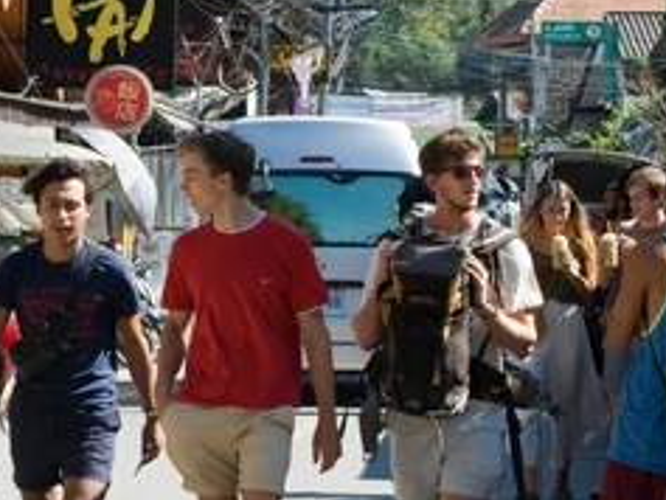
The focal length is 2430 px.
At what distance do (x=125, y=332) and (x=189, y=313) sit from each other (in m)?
0.36

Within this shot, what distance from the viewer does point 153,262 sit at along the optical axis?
30828 millimetres

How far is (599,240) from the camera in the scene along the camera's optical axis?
53.6ft

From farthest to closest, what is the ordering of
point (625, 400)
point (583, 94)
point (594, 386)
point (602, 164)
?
point (583, 94), point (602, 164), point (594, 386), point (625, 400)

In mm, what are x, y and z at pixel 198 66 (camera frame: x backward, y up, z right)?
(-41777, 3171, -2318)

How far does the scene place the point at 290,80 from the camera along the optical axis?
56633 mm

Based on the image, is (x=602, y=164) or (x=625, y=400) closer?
(x=625, y=400)

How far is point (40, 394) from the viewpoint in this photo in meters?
8.89

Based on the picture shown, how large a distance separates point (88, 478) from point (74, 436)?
0.53 ft

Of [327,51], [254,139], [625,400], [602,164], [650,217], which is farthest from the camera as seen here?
[327,51]

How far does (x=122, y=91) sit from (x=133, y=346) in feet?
59.5

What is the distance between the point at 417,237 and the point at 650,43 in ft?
237

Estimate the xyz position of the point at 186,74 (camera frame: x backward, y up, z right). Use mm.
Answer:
(-42201, 3057, -2538)

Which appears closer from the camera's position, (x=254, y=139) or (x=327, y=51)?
(x=254, y=139)

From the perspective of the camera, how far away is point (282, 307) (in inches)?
339

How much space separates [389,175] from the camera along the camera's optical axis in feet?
78.1

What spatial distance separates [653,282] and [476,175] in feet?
2.62

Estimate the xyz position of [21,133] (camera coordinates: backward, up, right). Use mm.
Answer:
(-28209, 1362, -3639)

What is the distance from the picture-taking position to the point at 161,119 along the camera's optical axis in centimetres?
3981

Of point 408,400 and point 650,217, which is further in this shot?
point 650,217

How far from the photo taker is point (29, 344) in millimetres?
8900

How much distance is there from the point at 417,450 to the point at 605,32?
2752 inches

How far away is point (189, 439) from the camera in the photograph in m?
8.58
